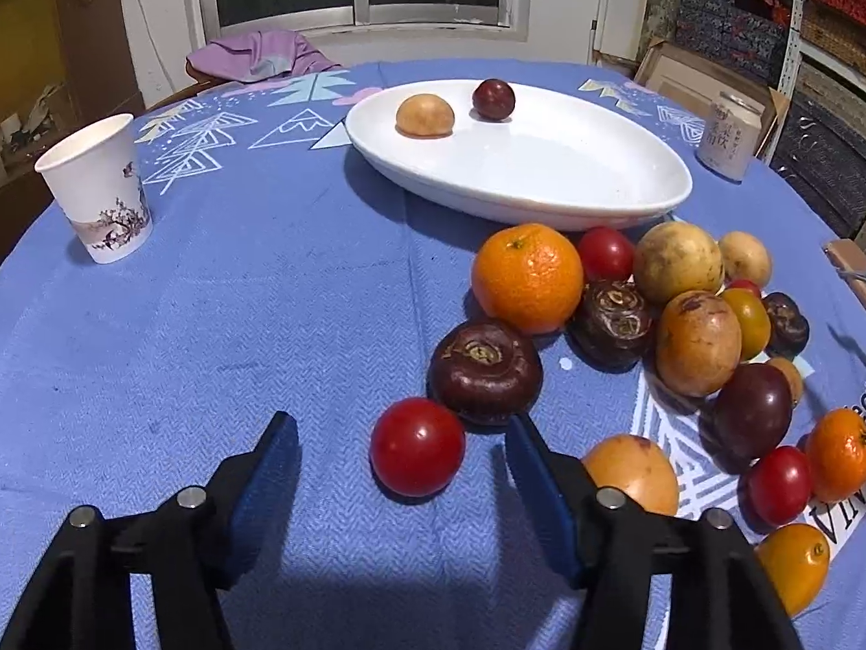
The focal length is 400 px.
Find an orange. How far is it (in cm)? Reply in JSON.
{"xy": [526, 275], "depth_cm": 14.4}
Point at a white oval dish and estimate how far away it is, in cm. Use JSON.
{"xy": [566, 163], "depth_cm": 27.2}
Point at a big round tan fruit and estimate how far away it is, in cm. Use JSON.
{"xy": [699, 330], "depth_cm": 12.0}
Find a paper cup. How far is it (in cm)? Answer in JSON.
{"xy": [91, 178], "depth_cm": 17.0}
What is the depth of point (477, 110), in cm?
33.5
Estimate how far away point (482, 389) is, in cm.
13.0
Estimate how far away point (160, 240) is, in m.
0.225
